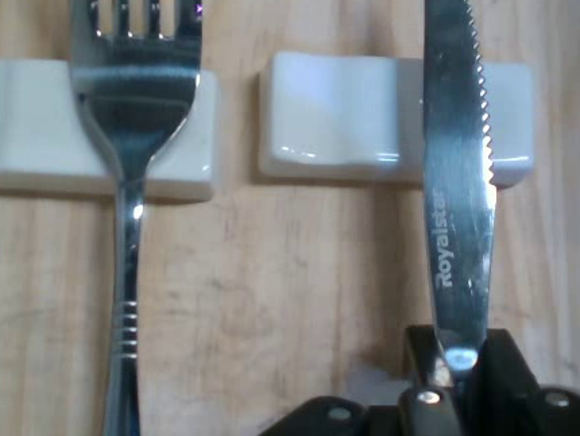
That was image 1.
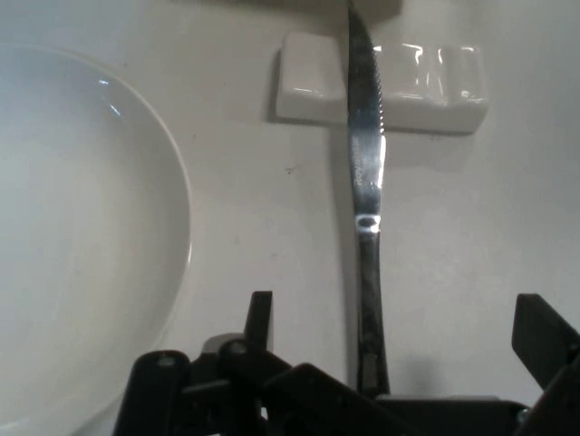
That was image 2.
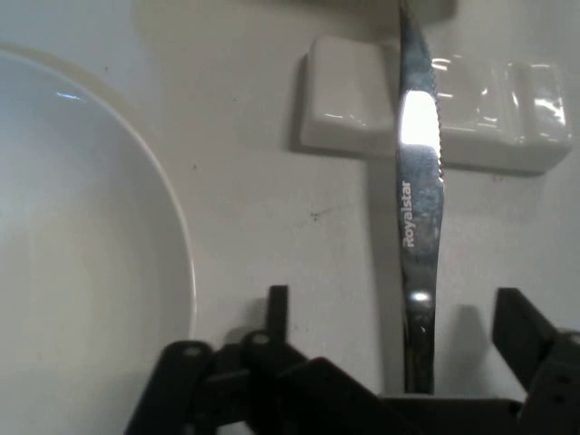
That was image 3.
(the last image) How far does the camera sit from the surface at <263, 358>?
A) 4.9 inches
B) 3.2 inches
A) 4.9 inches
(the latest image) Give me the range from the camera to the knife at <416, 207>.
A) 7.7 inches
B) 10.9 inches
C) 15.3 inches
A) 7.7 inches
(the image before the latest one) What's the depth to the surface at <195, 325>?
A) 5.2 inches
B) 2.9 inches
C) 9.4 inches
C) 9.4 inches
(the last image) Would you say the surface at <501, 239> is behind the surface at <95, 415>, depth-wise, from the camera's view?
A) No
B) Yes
B) Yes
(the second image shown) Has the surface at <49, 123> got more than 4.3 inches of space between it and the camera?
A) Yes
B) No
A) Yes
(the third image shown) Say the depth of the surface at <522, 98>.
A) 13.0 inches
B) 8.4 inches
B) 8.4 inches
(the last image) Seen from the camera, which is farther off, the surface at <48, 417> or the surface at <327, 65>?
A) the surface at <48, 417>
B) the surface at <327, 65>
B) the surface at <327, 65>
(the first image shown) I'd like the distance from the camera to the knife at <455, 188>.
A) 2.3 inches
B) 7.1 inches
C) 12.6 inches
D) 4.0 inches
B) 7.1 inches
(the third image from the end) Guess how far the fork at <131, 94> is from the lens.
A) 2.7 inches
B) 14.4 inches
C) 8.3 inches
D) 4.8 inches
C) 8.3 inches
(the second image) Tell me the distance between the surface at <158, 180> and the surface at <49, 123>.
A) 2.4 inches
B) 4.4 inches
A) 2.4 inches
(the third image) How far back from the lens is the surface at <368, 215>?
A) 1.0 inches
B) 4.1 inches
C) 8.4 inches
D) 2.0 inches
C) 8.4 inches
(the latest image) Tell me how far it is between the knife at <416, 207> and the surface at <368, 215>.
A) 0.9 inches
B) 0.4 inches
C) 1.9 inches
A) 0.9 inches
